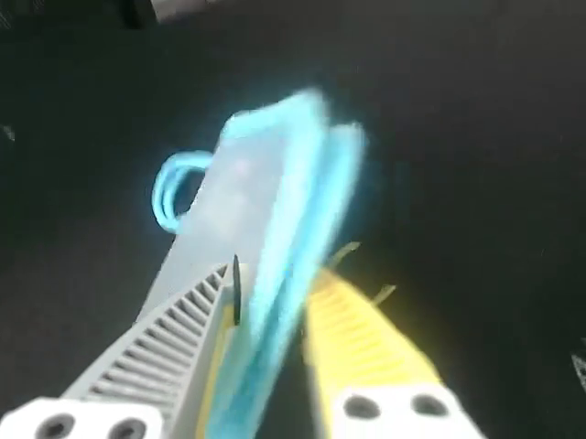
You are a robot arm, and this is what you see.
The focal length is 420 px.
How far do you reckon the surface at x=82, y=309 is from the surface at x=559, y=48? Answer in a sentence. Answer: The direct distance between the surface at x=82, y=309 and the surface at x=559, y=48 works out to 41.0 cm.
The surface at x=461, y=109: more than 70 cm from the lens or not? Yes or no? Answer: No.
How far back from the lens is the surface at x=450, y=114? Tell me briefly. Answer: The surface at x=450, y=114 sits 31.6 cm from the camera.
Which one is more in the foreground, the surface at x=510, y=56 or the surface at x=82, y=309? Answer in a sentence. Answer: From the camera's viewpoint, the closer of the surface at x=510, y=56 and the surface at x=82, y=309 is the surface at x=82, y=309.
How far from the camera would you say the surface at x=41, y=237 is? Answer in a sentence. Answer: Seen from the camera, the surface at x=41, y=237 lies at a depth of 30.4 cm.
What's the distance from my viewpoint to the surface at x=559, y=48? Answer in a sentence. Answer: From the viewpoint of this photo, the surface at x=559, y=48 is 33.4 cm away.
